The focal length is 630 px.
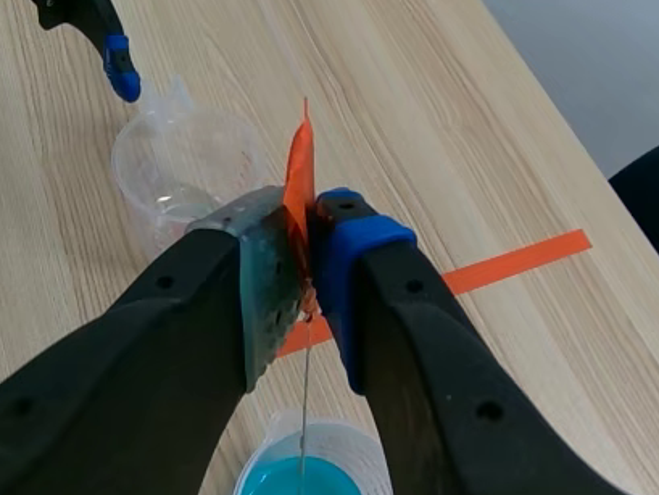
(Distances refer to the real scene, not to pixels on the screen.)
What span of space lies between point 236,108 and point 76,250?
0.577ft

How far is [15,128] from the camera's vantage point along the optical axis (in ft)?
1.581

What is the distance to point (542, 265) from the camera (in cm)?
52.7

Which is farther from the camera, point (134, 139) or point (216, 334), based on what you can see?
point (134, 139)

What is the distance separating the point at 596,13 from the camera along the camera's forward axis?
950mm

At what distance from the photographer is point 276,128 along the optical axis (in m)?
0.535

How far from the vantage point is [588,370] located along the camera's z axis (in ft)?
1.606

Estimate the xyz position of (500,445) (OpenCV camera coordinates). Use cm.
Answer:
(1.7, 1.9, 6.2)

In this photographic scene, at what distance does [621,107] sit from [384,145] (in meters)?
0.742

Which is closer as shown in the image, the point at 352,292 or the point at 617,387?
the point at 352,292

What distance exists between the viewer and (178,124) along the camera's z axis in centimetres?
43.5

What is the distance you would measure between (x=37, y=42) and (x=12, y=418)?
53.7 cm

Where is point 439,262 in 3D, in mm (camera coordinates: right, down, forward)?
(88, 11, 507)

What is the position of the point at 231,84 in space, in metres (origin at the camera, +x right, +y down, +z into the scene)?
(-0.085, -0.142, 0.547)

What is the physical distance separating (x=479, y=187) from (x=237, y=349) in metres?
0.474

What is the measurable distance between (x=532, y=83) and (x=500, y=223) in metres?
0.187

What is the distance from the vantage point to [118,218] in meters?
0.466

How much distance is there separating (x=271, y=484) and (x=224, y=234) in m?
0.323

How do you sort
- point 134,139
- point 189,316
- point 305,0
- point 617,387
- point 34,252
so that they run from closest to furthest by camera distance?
1. point 189,316
2. point 134,139
3. point 34,252
4. point 617,387
5. point 305,0

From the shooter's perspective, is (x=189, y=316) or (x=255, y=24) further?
(x=255, y=24)

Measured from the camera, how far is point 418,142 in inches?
22.05

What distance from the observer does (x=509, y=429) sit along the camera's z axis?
0.208 ft

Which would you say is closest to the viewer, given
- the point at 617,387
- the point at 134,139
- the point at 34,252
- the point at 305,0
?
the point at 134,139
